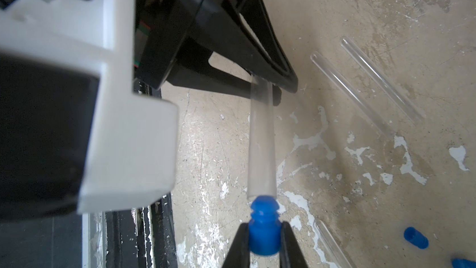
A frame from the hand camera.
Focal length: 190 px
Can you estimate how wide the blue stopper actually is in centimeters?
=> For the blue stopper, the width is 1.5cm.
